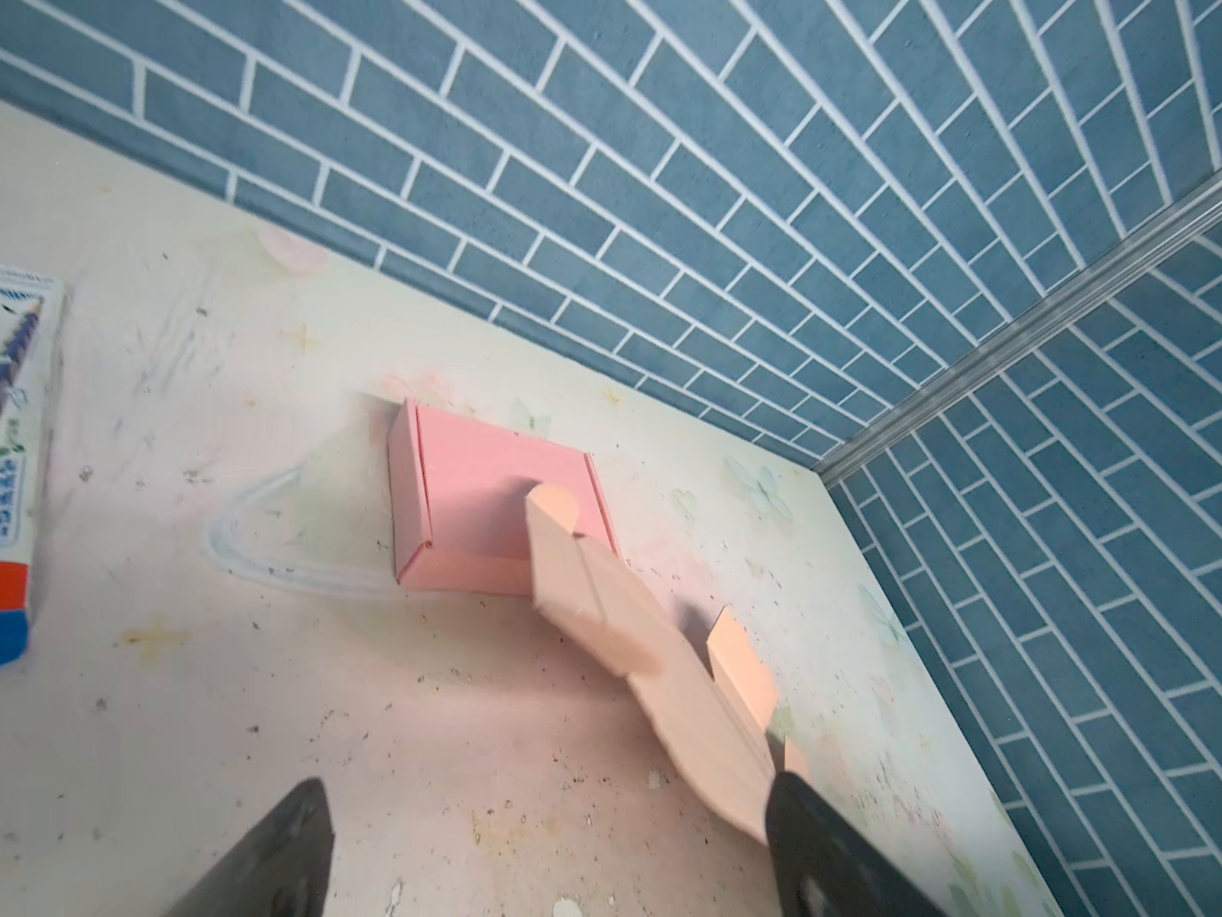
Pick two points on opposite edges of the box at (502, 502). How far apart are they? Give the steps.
Real size ≈ 10.9 cm
Endpoints: (497, 593), (507, 430)
Size in the image = √((507 − 497)² + (593 − 430)²) = 163 px
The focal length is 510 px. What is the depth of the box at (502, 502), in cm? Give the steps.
Depth = focal length × real size ÷ size in the image = 510 × 10.9 ÷ 163 = 34.1 cm
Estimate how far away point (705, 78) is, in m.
0.42
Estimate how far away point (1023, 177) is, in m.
0.54
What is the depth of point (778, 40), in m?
0.41
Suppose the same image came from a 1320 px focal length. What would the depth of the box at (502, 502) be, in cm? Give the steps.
Depth = focal length × real size ÷ size in the image = 1320 × 10.9 ÷ 163 = 88.3 cm
